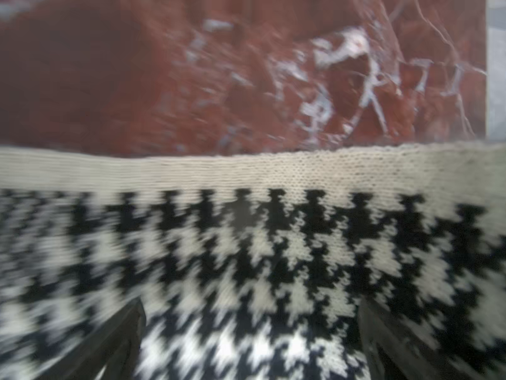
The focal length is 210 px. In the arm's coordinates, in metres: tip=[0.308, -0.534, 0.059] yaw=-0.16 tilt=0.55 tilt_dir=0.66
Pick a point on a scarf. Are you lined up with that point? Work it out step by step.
Scarf: at (277, 263)
Where the gripper would land: (224, 269)
Gap right in the picture ~ 0.024 m
Gap up in the picture ~ 0.009 m
Picture right, in the arm's axes = (cos(yaw), sin(yaw)) = (cos(-0.16), sin(-0.16)) = (0.987, -0.159)
Picture up, in the arm's axes = (-sin(yaw), cos(yaw)) = (0.159, 0.987)
Move = gap right * picture right + gap up * picture up = 0.024 * (0.987, -0.159) + 0.009 * (0.159, 0.987) = (0.025, 0.005) m
Goal = tip + move = (0.308, -0.534) + (0.025, 0.005) = (0.333, -0.529) m
Distance to move = sqrt(0.025**2 + 0.005**2) = 0.025 m
Lined up (within 0.02 m)? 0.025 >= 0.02, so no
